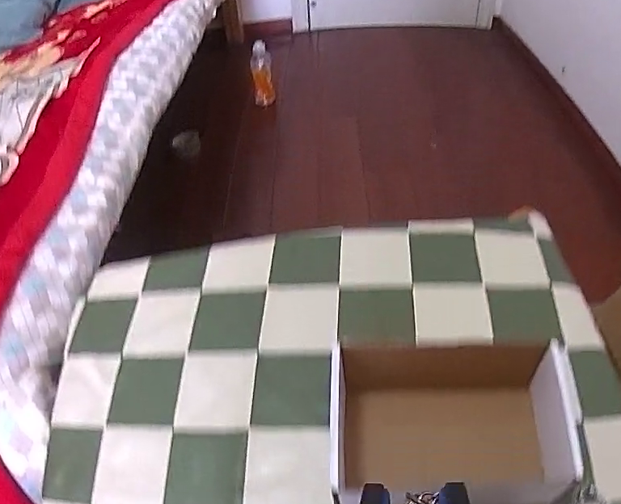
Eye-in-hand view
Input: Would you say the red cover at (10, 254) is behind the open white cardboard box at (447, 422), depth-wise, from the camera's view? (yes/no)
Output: yes
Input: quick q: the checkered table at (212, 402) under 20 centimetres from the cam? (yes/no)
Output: no
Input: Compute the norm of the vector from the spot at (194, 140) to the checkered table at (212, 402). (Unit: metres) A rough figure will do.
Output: 1.20 metres
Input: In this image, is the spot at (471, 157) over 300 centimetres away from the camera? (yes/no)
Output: no
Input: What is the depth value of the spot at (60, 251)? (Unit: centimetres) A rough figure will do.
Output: 59 centimetres
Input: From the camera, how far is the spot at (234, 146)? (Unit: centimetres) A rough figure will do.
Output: 149 centimetres
